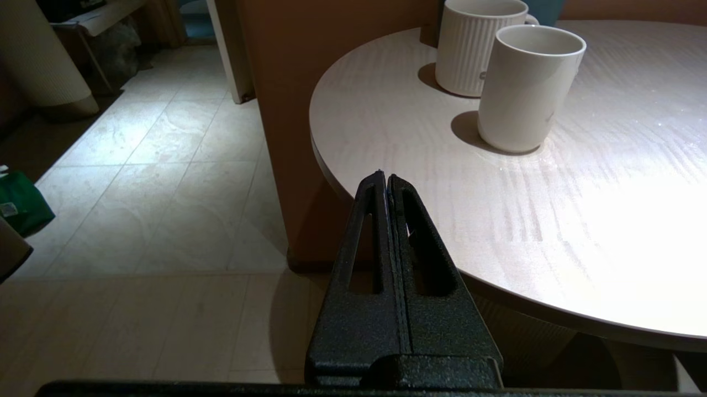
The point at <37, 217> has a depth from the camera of 52.4 inches.
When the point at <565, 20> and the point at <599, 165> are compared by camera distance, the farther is the point at <565, 20>.
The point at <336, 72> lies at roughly 19.3 inches from the camera.
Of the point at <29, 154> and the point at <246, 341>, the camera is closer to the point at <246, 341>.
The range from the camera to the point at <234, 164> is 61.0 inches.
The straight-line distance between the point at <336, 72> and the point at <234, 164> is 45.8 inches.
